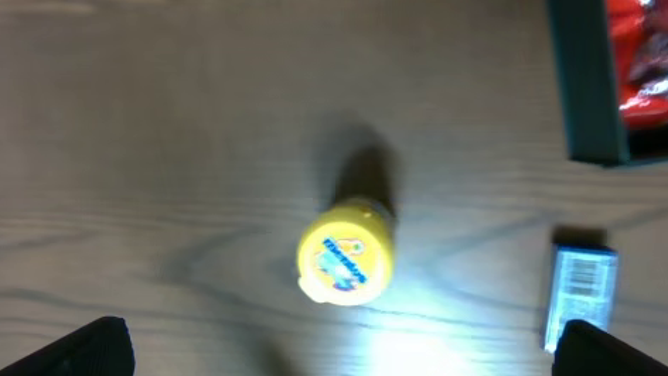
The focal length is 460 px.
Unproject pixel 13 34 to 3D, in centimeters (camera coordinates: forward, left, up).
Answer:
(37.9, 26.6, 12.8)

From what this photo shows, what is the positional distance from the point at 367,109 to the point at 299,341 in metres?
0.19

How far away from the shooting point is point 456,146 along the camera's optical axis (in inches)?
13.12

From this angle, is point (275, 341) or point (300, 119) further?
point (275, 341)

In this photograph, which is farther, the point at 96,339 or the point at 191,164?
the point at 191,164

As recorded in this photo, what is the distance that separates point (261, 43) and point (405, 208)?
0.544 feet

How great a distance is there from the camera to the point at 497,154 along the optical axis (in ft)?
1.08

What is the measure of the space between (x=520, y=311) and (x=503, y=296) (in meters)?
0.02

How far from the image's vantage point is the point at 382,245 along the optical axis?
260 millimetres

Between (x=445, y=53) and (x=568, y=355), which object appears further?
(x=445, y=53)

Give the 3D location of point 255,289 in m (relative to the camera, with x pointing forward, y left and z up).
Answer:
(0.371, 0.063, -0.081)

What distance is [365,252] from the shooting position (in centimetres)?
25.8

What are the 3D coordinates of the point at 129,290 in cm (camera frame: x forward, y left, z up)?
(38.9, 17.2, -8.6)

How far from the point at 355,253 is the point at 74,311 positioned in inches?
11.25

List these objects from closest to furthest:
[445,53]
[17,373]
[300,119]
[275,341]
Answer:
[17,373] → [445,53] → [300,119] → [275,341]

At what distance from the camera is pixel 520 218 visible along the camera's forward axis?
1.089 feet

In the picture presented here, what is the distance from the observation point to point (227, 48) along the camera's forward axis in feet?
1.15

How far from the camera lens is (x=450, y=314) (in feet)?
1.14

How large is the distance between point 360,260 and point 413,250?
9.9cm

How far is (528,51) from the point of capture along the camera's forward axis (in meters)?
0.32

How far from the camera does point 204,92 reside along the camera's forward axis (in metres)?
0.36

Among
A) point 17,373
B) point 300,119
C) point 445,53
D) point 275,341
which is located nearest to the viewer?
point 17,373

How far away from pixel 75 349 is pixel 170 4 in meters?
0.33
